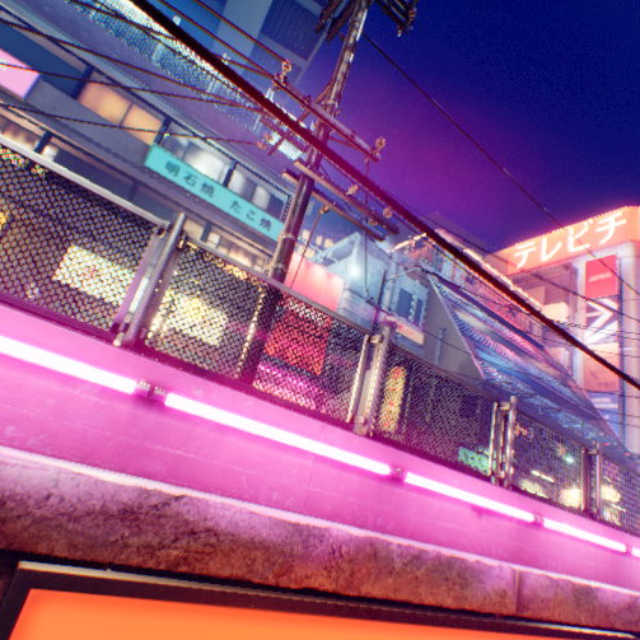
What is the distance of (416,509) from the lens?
4027mm

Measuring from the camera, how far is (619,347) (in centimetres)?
3649

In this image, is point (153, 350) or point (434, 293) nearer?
point (153, 350)

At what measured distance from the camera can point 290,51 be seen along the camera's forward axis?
25849 mm

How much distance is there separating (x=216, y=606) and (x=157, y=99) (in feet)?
53.7

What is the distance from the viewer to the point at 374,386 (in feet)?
14.5

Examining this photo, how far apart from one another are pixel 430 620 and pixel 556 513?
10.0 feet

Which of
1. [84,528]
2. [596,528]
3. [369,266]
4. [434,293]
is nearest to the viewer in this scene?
[84,528]

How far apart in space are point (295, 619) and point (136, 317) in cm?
240

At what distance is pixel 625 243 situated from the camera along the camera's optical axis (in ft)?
131

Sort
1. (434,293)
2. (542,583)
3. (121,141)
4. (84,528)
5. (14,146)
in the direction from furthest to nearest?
1. (434,293)
2. (121,141)
3. (542,583)
4. (14,146)
5. (84,528)

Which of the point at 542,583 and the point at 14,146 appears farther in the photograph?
the point at 542,583

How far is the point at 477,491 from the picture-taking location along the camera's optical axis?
459 centimetres

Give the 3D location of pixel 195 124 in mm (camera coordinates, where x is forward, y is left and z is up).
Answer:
(15269, 4708, 7349)

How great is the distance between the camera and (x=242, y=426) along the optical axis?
116 inches

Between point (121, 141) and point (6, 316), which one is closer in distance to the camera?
point (6, 316)

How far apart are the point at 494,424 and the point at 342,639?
12.6 ft

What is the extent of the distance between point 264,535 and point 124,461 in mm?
1040

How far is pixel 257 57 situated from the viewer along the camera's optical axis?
26658 millimetres

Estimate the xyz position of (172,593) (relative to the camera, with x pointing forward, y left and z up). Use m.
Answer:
(2.25, 0.84, -1.55)

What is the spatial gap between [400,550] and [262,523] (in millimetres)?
1251

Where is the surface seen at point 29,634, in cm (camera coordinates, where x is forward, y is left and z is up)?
(188, 138, -150)

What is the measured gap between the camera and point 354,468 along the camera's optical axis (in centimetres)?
369
